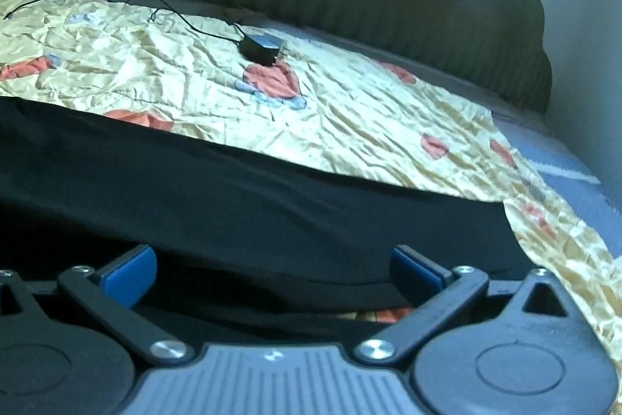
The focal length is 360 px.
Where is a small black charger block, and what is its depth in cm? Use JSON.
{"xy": [259, 46], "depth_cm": 58.7}
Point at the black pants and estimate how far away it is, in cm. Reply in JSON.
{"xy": [209, 188], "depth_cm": 28.5}
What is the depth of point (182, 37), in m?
0.570
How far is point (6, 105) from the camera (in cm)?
27.2
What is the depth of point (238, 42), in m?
0.643
